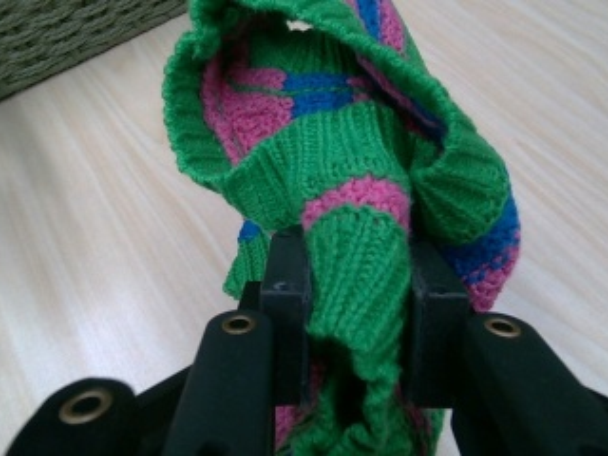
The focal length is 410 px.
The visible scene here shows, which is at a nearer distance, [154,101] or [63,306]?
[63,306]

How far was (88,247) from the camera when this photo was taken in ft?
0.82

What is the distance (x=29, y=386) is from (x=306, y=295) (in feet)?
0.72

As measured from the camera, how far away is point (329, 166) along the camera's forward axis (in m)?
0.09

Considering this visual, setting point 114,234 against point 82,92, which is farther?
point 82,92

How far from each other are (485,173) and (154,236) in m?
0.21

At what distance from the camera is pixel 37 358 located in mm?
225

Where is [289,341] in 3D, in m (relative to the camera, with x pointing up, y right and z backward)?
(-0.020, -0.003, -0.074)

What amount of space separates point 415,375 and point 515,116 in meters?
0.25

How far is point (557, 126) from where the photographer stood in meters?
0.26

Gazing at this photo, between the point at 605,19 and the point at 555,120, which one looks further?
the point at 605,19

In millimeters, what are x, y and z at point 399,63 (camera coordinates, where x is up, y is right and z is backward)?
(34, 20, -85)

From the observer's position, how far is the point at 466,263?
0.314 feet

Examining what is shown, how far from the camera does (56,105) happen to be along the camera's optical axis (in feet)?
0.99

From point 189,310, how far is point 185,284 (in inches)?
0.63

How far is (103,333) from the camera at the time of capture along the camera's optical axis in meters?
0.23

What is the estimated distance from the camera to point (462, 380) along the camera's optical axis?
70mm

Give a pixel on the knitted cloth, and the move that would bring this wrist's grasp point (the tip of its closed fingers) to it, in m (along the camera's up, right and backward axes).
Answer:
[350, 162], offset (0.020, 0.001, 0.026)
